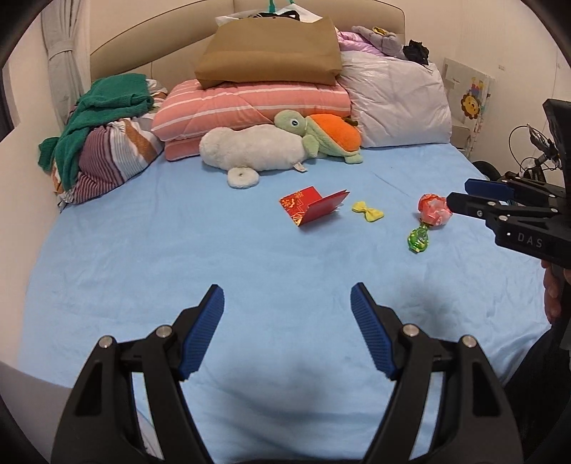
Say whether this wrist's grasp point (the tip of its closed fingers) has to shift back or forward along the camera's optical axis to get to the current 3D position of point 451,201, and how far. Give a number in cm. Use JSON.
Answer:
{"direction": "forward", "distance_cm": 2.1}

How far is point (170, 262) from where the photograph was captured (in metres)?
0.385

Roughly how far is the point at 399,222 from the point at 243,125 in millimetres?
472

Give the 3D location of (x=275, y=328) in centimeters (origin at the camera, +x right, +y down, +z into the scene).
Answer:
(-1.7, 14.5, 30.4)

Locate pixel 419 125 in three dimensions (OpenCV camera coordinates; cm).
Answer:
(43.7, -35.2, 56.5)

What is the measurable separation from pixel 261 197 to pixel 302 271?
0.675ft

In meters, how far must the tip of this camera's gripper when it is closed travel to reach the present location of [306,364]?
0.206

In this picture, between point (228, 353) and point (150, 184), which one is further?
point (150, 184)

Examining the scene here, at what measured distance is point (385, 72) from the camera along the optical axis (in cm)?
48.2

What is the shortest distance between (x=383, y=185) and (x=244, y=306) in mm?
426

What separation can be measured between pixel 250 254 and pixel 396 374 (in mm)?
348

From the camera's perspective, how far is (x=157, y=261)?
388mm

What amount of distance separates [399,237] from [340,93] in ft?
1.488

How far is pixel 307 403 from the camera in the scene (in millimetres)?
228

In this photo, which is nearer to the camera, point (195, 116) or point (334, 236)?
point (334, 236)

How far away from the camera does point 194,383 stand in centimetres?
24.6

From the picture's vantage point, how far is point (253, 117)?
54.3 centimetres

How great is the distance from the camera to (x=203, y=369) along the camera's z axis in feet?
0.858

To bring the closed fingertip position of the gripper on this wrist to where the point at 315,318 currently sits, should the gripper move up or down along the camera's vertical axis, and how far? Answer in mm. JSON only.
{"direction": "down", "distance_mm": 97}

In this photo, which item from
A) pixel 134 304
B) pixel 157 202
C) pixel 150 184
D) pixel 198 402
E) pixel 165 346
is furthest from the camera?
pixel 150 184

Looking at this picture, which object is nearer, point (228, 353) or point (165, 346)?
point (165, 346)

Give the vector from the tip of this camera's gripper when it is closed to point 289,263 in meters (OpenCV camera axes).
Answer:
(0.005, 0.021, 0.245)

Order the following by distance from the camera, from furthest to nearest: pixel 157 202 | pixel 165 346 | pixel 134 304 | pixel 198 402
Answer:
pixel 157 202, pixel 134 304, pixel 198 402, pixel 165 346

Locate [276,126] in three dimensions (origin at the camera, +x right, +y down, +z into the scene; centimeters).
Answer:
(-2.9, -27.8, 53.4)

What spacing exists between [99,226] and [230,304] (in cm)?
50.3

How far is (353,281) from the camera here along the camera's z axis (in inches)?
13.74

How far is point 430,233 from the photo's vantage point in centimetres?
40.5
